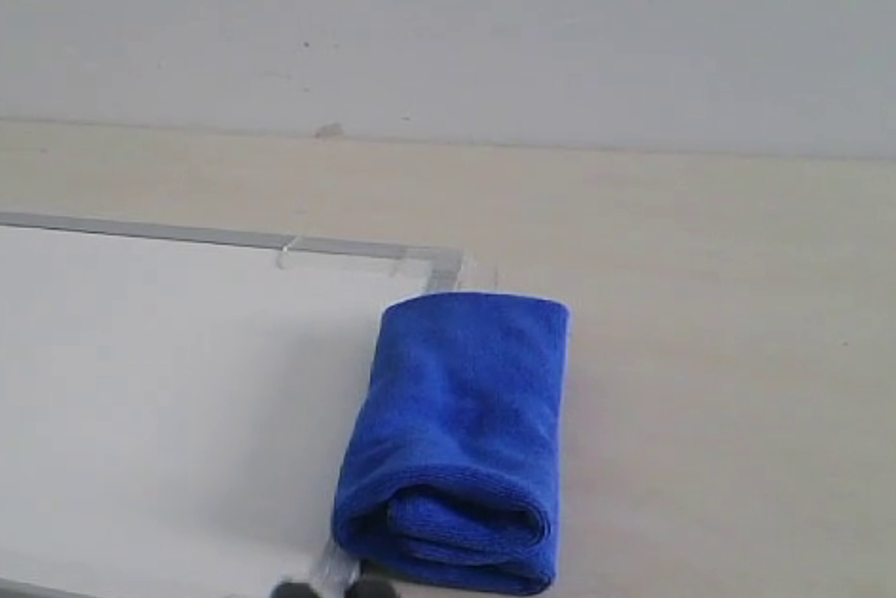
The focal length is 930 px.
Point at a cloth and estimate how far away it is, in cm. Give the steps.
Position in the image: (464, 437)
Edge pixels: (354, 431), (559, 449)
Size in the image = sqrt((559 - 354)^2 + (449 - 431)^2) = 206 px
Physical size ≈ 7.9 cm
Distance = focal length * physical size / size in the image = 930 * 7.9 / 206 = 35.7 cm
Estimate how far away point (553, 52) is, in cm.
61.2
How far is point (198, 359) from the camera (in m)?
0.463
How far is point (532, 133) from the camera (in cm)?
64.9
